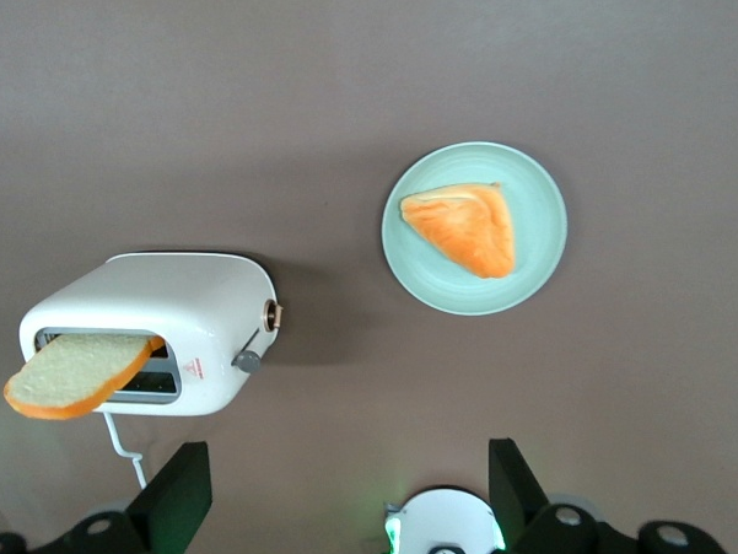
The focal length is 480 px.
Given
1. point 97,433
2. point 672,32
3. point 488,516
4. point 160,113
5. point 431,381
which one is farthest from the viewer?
point 97,433

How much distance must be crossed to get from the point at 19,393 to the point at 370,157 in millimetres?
400

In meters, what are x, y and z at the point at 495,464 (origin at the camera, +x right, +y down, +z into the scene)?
(0.035, 0.051, 0.128)

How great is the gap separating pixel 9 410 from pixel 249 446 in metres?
0.386

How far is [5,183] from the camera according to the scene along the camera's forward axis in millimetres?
600

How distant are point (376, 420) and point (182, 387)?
28.5cm

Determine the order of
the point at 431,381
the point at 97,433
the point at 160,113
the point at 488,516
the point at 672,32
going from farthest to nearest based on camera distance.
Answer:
the point at 97,433
the point at 488,516
the point at 431,381
the point at 160,113
the point at 672,32

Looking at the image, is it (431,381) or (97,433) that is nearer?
(431,381)

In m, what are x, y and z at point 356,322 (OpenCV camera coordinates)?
(-0.015, 0.058, 0.608)

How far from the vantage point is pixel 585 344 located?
1.884ft

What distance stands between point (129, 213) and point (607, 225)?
22.34 inches

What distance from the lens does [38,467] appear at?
79.0 cm

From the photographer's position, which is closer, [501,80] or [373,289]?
[501,80]

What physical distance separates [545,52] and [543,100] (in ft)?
0.148

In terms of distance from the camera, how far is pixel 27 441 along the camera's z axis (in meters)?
0.769

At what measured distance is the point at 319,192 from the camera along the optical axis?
54.8cm

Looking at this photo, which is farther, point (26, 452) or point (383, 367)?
point (26, 452)

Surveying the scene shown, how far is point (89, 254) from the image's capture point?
0.623m

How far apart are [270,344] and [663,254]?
1.616 feet

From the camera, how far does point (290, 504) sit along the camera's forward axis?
2.452 ft

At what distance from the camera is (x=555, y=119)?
0.483m

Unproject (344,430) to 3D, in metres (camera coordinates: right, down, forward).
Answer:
(-0.035, 0.220, 0.678)

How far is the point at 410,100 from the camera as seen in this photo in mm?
495
